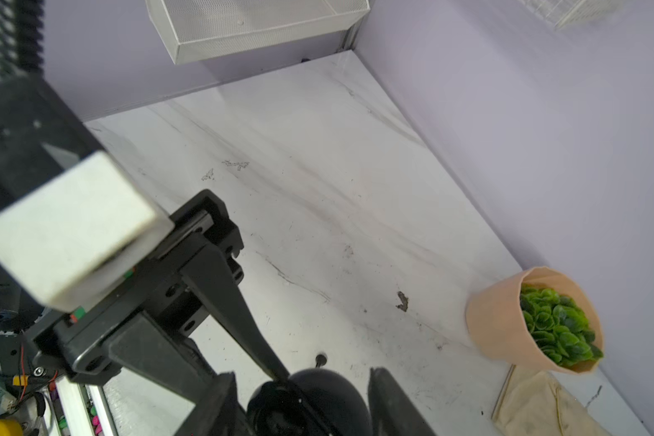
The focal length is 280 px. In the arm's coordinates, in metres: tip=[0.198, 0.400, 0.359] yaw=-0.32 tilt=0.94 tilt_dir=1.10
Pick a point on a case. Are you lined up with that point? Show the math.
Case: pixel (295, 428)
Where the gripper would land if it went straight down: (284, 381)
Error right in the image ≈ 0.004 m
Error up in the image ≈ -0.016 m
Image right, in the arm's axes = (cos(yaw), sin(yaw)) = (cos(-0.32), sin(-0.32)) = (0.949, -0.315)
Image up, in the arm's axes = (-sin(yaw), cos(yaw)) = (0.315, 0.949)
Move = error right × image right + error up × image up = 0.004 × (0.949, -0.315) + (-0.016) × (0.315, 0.949) = (-0.001, -0.016) m
Target = tip + move = (0.198, 0.400) + (-0.001, -0.016) = (0.197, 0.384) m
Distance to move = √((-0.001)² + (-0.016)²) = 0.016 m
Lined up (within 0.02 m)? 0.016 < 0.02, so yes
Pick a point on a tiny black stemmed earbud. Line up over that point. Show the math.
Tiny black stemmed earbud: pixel (321, 359)
Where the gripper would land if it went straight down: (284, 381)
Error right in the image ≈ 0.106 m
Error up in the image ≈ 0.017 m
Image right, in the arm's axes = (cos(yaw), sin(yaw)) = (cos(-0.32), sin(-0.32)) = (0.949, -0.315)
Image up, in the arm's axes = (-sin(yaw), cos(yaw)) = (0.315, 0.949)
Move = error right × image right + error up × image up = 0.106 × (0.949, -0.315) + 0.017 × (0.315, 0.949) = (0.106, -0.017) m
Target = tip + move = (0.198, 0.400) + (0.106, -0.017) = (0.304, 0.383) m
Distance to move = √(0.106² + (-0.017)²) = 0.107 m
Lined up before moving (within 0.02 m)? 0.107 ≥ 0.02, so no
